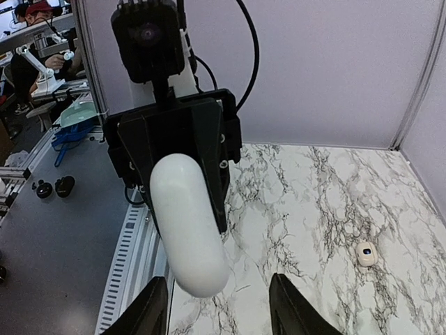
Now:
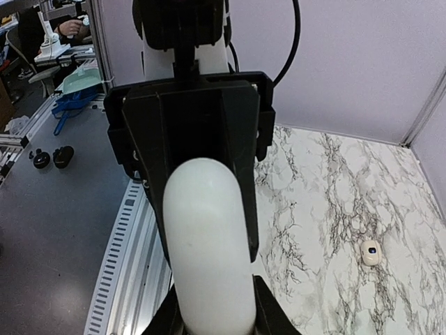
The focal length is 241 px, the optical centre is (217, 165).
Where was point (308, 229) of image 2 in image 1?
[301, 237]
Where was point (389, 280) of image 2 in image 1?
[388, 278]
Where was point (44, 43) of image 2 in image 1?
[39, 79]
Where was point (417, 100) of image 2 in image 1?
[400, 103]
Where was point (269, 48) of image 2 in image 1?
[251, 71]
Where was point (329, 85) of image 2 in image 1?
[312, 100]
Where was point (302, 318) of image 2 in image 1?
hidden
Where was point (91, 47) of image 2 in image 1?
[85, 81]
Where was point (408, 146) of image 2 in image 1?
[397, 149]
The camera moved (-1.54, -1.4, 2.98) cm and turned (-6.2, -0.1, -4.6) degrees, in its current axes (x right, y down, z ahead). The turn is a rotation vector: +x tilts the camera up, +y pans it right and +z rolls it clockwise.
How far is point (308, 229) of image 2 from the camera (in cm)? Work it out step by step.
Same point in image 1: (301, 237)
Lens distortion: too large to triangulate
Depth by eye ≈ 43.9 cm
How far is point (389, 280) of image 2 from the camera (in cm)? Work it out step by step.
Same point in image 1: (388, 278)
Lens distortion: too large to triangulate
Depth by eye ≈ 36.0 cm
